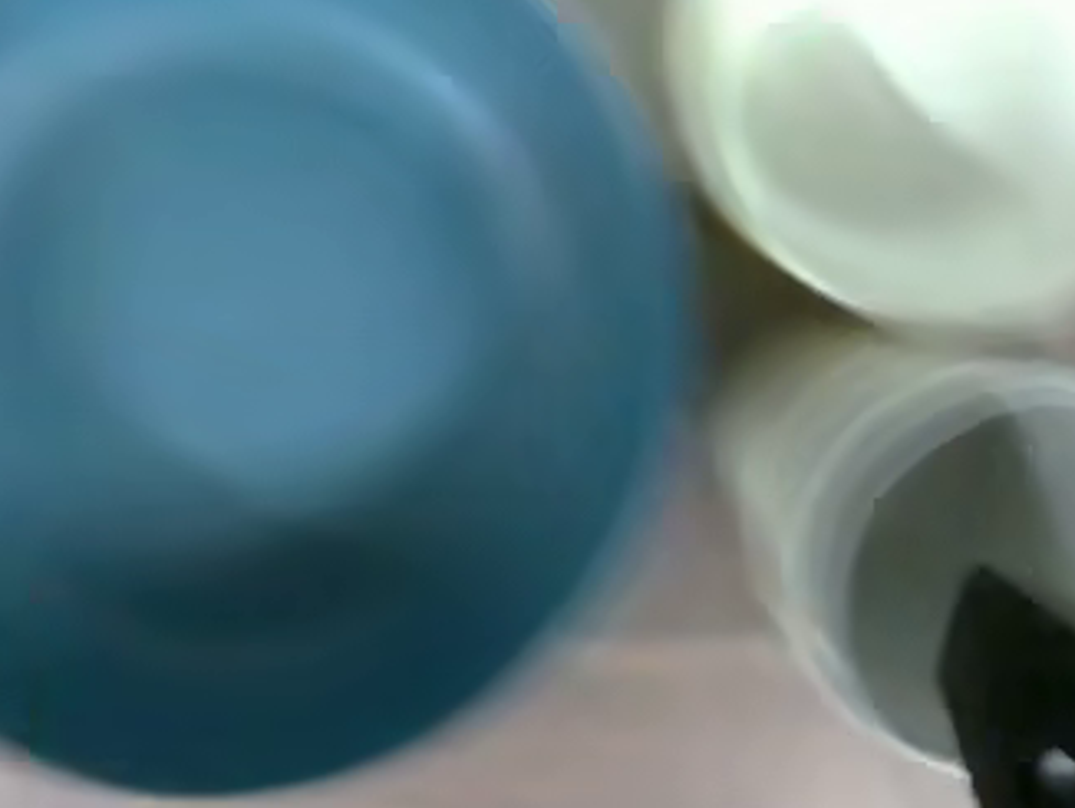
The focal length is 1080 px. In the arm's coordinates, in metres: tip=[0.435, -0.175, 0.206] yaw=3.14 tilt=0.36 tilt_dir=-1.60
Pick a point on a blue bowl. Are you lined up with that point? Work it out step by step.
Blue bowl: pixel (225, 318)
Where the gripper would land: (446, 308)
Offset right in the image ≈ -0.058 m
Offset up in the image ≈ -0.003 m
Image right, in the arm's axes = (cos(yaw), sin(yaw)) = (cos(3.14), sin(3.14)) = (-1.000, 0.002)
Image up, in the arm's axes = (-sin(yaw), cos(yaw)) = (-0.002, -1.000)
Move = offset right × image right + offset up × image up = -0.058 × (-1.000, 0.002) + (-0.003) × (-0.002, -1.000) = (0.058, 0.003) m
Goal = tip + move = (0.435, -0.175) + (0.058, 0.003) = (0.493, -0.172) m
Length of the move = √(0.058² + 0.003²) = 0.058 m
Lined up (within 0.02 m)? 0.058 ≥ 0.02, so no
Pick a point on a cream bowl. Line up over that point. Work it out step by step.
Cream bowl: pixel (977, 21)
Where the gripper would land: (446, 308)
Offset right in the image ≈ 0.134 m
Offset up in the image ≈ 0.074 m
Image right, in the arm's axes = (cos(yaw), sin(yaw)) = (cos(3.14), sin(3.14)) = (-1.000, 0.002)
Image up, in the arm's axes = (-sin(yaw), cos(yaw)) = (-0.002, -1.000)
Move = offset right × image right + offset up × image up = 0.134 × (-1.000, 0.002) + 0.074 × (-0.002, -1.000) = (-0.134, -0.074) m
Goal = tip + move = (0.435, -0.175) + (-0.134, -0.074) = (0.301, -0.249) m
Length of the move = √((-0.134)² + (-0.074)²) = 0.153 m
Lined up to begin with (within 0.02 m)? 0.153 ≥ 0.02, so no
